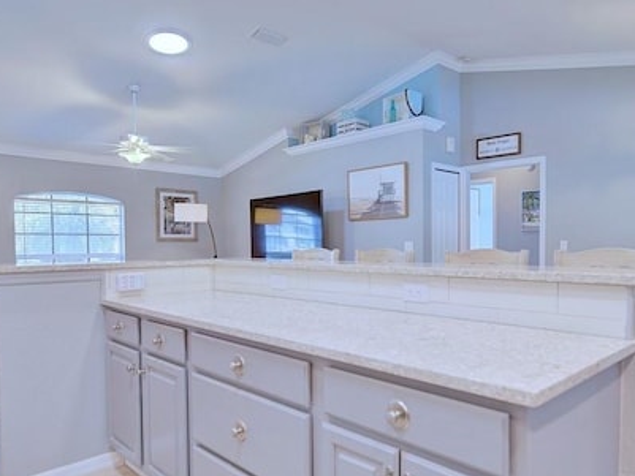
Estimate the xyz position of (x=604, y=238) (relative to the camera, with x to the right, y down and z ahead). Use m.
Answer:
(2.52, 0.00, 3.96)

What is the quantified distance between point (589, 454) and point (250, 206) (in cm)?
569

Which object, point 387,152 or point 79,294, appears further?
point 387,152

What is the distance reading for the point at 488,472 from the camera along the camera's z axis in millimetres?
873

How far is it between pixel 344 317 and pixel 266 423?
440 millimetres

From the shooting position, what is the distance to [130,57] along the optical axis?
14.8 feet

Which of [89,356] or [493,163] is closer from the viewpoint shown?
[89,356]

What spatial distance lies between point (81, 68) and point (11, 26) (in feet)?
2.22

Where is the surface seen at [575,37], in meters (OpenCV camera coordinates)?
(2.05, -1.59, 3.66)

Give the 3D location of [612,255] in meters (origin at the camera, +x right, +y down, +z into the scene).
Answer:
(1.27, 0.08, 1.94)

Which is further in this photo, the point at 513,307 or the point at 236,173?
the point at 236,173

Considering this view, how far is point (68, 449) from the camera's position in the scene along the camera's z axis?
236cm

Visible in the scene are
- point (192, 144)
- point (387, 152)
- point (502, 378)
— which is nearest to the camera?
point (502, 378)

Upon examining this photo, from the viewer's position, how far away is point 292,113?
19.2 ft

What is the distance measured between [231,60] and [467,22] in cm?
216

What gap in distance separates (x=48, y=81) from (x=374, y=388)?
490cm

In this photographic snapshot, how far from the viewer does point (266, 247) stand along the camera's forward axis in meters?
6.21

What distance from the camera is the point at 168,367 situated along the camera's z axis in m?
1.93

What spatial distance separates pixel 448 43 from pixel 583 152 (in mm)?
1549

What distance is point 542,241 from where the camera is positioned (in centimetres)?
429

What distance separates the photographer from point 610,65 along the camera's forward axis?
156 inches

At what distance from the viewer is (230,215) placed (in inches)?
297

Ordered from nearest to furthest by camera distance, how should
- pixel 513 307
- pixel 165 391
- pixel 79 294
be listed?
pixel 513 307, pixel 165 391, pixel 79 294
